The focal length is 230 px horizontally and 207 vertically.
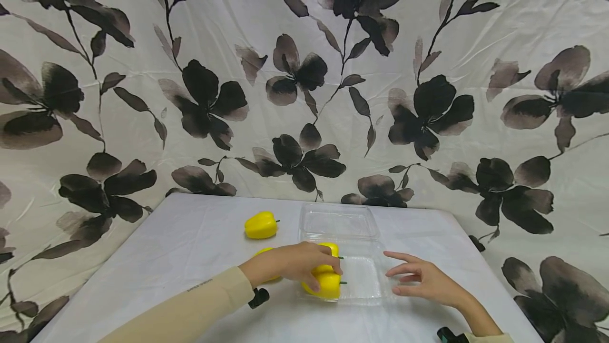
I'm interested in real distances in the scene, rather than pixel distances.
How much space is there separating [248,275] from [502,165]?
25.86 inches

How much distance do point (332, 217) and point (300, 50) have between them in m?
0.54

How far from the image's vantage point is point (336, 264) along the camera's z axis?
473mm

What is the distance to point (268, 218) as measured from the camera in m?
0.66

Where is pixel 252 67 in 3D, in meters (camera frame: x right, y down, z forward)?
(-0.148, -0.283, 0.573)

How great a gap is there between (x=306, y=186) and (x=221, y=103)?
1.246 feet

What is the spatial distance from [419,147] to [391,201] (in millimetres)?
243

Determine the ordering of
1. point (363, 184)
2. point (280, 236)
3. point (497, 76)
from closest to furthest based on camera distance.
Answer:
point (497, 76) → point (280, 236) → point (363, 184)

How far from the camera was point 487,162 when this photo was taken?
24.53 inches

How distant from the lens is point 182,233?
2.198 feet

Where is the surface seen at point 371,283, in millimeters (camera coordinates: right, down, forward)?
(144, 308, 565)

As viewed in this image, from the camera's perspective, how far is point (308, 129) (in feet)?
2.18

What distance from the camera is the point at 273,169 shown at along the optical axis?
0.75 meters

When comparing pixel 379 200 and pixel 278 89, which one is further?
pixel 379 200

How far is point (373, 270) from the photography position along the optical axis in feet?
1.96

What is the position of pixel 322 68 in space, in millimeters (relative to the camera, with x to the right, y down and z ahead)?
(24, -262, 533)

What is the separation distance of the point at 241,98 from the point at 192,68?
14.1cm

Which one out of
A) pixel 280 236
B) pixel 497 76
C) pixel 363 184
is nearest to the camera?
pixel 497 76

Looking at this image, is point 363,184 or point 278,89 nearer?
point 278,89

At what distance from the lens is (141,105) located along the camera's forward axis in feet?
1.98

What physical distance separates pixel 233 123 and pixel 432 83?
0.53 metres

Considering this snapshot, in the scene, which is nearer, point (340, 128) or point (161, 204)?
point (340, 128)

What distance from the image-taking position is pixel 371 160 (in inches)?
28.06
